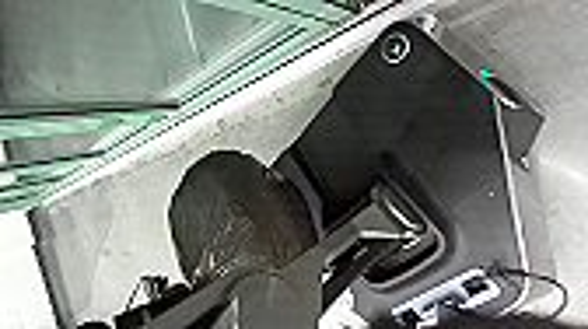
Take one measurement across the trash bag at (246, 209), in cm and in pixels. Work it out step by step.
Real size ≈ 23.5 cm
Edges: (174, 229), (299, 196)
Apparent size = √((299 - 174)² + (229 - 196)²) = 129 px
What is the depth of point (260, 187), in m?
0.57
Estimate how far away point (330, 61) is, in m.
1.14
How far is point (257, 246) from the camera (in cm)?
51.5
